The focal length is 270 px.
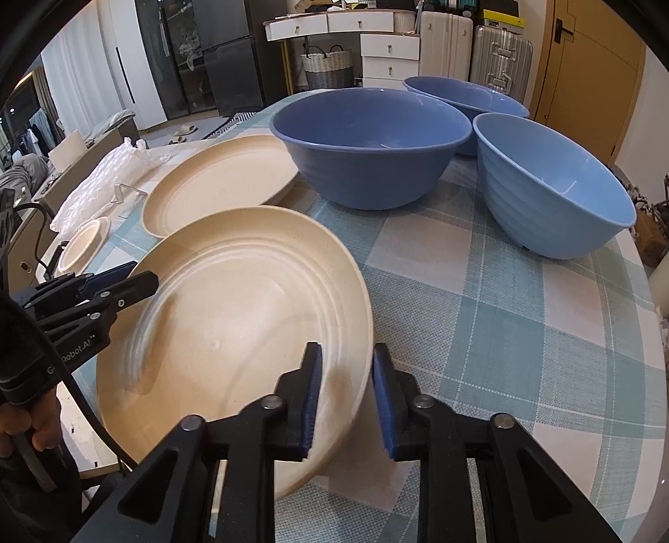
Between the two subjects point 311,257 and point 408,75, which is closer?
point 311,257

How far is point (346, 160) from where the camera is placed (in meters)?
0.17

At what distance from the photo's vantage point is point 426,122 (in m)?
0.26

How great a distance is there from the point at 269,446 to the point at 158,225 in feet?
1.00

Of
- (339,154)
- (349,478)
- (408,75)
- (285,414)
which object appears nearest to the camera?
(285,414)

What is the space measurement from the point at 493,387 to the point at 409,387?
0.12m

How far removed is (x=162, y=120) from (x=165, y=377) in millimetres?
3596

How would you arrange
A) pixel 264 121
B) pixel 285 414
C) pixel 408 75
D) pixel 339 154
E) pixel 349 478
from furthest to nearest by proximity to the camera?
pixel 408 75 > pixel 264 121 > pixel 339 154 > pixel 349 478 > pixel 285 414

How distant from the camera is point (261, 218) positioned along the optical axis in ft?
0.63

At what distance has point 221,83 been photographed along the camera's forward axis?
1.84 metres

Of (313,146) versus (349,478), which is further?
(313,146)

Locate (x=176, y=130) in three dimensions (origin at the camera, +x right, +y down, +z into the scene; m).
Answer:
(-1.639, -1.469, 2.134)

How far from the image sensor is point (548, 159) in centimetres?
22.4

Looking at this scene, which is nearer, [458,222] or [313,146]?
[313,146]

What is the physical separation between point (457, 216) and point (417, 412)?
0.22 meters

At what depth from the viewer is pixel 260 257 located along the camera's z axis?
19.3cm

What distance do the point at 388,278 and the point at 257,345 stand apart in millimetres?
112

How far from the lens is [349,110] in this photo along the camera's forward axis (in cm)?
27.0

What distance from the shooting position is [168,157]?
2.230 feet

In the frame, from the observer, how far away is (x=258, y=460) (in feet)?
0.17

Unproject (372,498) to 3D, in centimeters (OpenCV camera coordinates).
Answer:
(2.2, 13.6, 11.7)

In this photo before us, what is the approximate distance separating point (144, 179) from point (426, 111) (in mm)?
792

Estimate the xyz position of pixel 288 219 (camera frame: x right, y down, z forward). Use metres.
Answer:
(-0.031, -0.035, 0.178)
